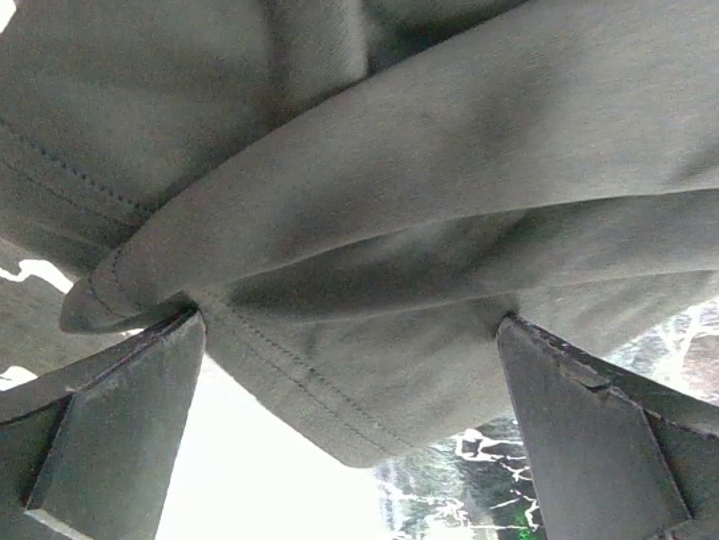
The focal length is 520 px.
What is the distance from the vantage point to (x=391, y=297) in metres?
0.134

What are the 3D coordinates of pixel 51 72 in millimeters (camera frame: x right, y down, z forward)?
(-61, -39, 100)

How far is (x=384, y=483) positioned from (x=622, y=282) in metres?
0.155

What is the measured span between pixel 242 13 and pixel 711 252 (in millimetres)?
115

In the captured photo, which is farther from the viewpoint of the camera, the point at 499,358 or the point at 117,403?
the point at 499,358

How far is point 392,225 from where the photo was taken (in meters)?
0.108

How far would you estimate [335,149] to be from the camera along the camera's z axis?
103 millimetres

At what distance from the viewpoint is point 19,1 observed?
0.101m

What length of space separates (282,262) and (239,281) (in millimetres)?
26

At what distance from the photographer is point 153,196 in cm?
11.6

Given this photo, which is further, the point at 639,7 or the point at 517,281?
the point at 517,281

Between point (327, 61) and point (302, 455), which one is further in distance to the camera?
point (302, 455)

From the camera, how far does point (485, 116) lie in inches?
3.91

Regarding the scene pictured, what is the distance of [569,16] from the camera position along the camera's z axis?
0.092 metres

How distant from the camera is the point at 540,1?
9.2 cm

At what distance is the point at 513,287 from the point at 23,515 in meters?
0.108

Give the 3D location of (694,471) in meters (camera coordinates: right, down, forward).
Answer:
(0.043, 0.026, 0.066)
